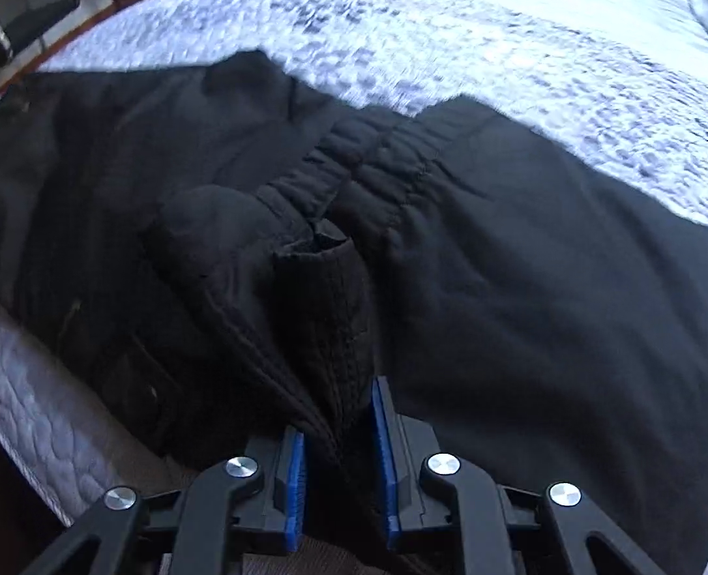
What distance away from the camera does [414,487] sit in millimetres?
75

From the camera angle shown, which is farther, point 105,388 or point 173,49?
point 173,49

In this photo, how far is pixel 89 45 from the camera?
1.568 ft

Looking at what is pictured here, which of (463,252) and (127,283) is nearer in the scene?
(463,252)

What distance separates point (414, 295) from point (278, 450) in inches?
2.89

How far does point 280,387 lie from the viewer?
10.0cm

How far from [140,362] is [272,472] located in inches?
4.77

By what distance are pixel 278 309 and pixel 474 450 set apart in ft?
0.27

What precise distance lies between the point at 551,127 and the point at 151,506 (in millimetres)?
373

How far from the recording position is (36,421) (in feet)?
0.59

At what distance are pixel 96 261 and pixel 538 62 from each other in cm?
48.5

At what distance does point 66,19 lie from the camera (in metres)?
1.47

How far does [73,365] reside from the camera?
0.18 m

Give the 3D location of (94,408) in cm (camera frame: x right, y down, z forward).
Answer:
(-14.7, 7.0, 18.6)

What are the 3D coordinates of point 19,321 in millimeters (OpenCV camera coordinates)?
(-238, 25, 210)

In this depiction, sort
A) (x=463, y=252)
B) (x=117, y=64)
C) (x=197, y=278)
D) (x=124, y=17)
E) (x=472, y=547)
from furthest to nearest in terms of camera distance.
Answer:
(x=124, y=17) > (x=117, y=64) > (x=463, y=252) > (x=197, y=278) > (x=472, y=547)

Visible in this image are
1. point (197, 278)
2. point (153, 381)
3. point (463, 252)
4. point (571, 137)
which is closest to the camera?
point (197, 278)

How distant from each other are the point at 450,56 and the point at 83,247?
1.299 feet

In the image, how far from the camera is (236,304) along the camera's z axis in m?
0.11

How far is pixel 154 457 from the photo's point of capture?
0.17 meters

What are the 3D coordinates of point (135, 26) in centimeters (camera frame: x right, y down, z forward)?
(-36.4, -44.2, 49.2)

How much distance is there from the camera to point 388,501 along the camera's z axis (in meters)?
0.07

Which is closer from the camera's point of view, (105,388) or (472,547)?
(472,547)
